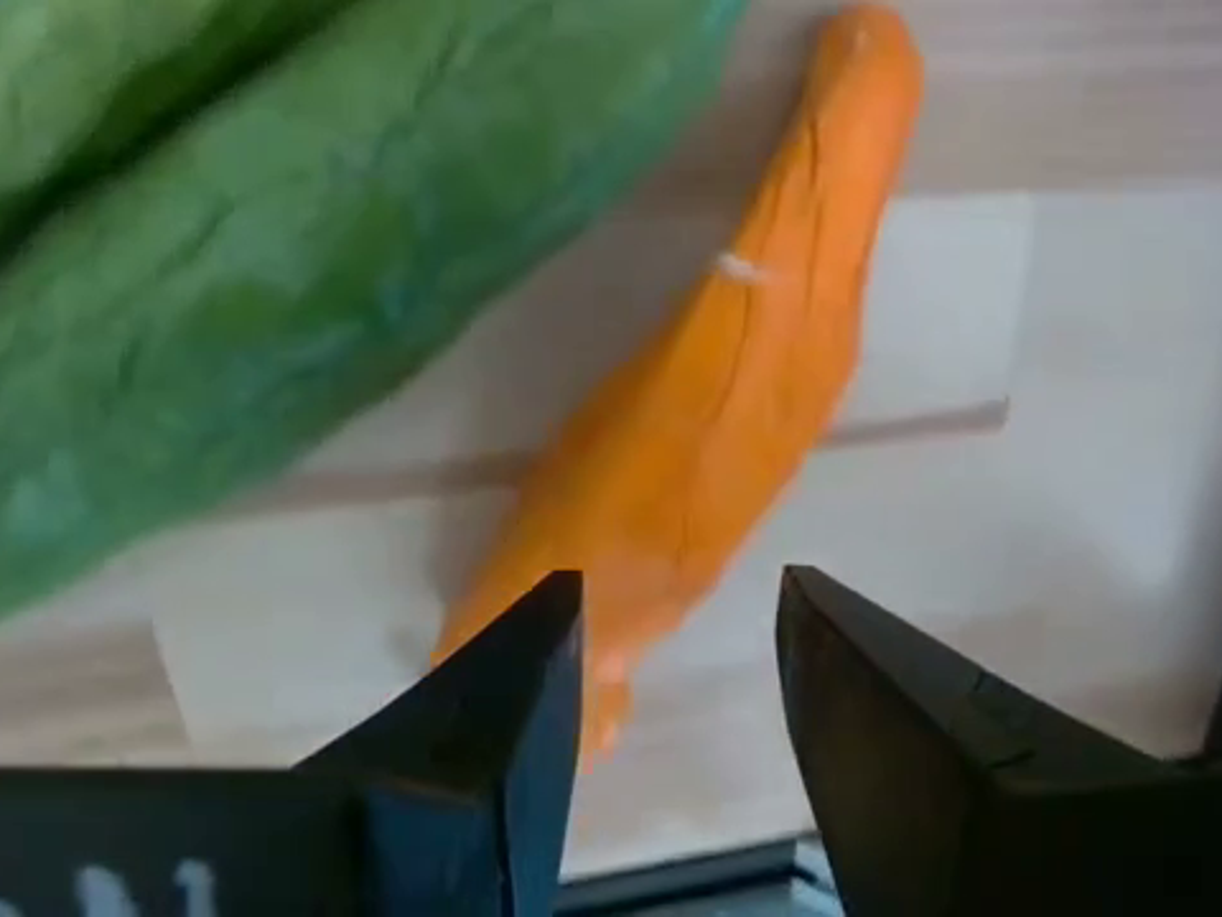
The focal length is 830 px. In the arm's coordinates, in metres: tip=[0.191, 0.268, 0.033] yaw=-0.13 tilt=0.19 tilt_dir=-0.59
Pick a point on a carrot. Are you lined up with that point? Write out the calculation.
Carrot: pixel (709, 434)
Where the gripper would land: (651, 530)
Gap right in the picture ≈ 0.009 m
Gap up in the picture ≈ 0.015 m
Picture right, in the arm's axes = (cos(yaw), sin(yaw)) = (cos(-0.13), sin(-0.13)) = (0.992, -0.130)
Picture up, in the arm's axes = (-sin(yaw), cos(yaw)) = (0.130, 0.992)
Move = gap right · picture right + gap up · picture up = 0.009 · (0.992, -0.130) + 0.015 · (0.130, 0.992) = (0.011, 0.014) m
New position = tip + move = (0.191, 0.268) + (0.011, 0.014) = (0.202, 0.282) m
Length of the move = √(0.011² + 0.014²) = 0.018 m
Lined up (within 0.02 m)? 0.018 < 0.02, so yes
